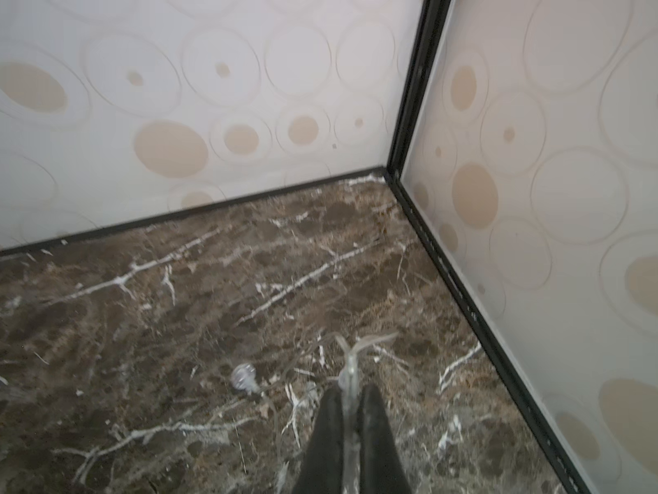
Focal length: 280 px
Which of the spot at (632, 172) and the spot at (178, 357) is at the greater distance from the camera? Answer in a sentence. The spot at (178, 357) is farther.
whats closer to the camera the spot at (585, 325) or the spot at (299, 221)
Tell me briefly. The spot at (585, 325), it seems.
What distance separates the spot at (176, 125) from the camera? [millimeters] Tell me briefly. Close to 454 millimetres.
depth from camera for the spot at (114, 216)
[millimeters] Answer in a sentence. I'd estimate 537 millimetres.
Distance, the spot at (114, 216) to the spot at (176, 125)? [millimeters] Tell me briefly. Somewhere around 214 millimetres.
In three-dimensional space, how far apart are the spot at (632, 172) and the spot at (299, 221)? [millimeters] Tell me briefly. Around 448 millimetres, point to point.
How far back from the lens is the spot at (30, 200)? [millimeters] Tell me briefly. Looks like 477 millimetres.
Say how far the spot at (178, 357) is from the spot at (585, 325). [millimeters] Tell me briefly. roughly 531 millimetres
